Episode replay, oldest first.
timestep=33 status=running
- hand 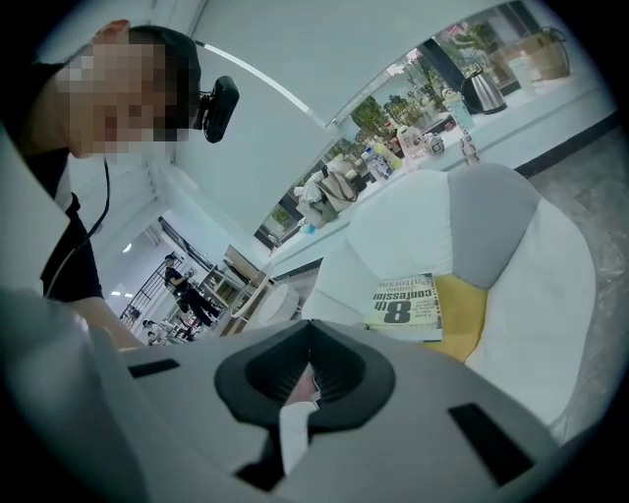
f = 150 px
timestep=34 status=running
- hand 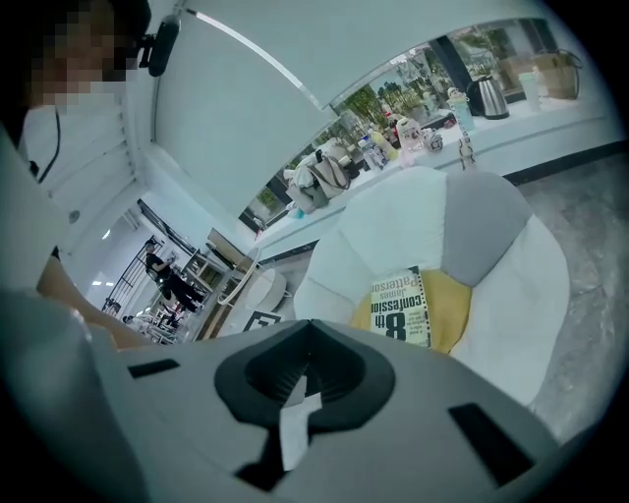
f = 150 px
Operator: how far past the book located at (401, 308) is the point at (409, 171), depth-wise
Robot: 7.6 centimeters
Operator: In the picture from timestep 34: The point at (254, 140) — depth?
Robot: 96.7 centimeters
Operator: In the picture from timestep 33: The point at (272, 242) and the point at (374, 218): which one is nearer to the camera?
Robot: the point at (374, 218)
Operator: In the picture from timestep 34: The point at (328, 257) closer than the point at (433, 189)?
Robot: no
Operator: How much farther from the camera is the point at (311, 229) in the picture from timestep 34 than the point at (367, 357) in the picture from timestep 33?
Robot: 118.9 centimeters
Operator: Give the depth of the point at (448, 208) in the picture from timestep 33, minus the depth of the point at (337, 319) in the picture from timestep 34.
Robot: -18.4 centimeters
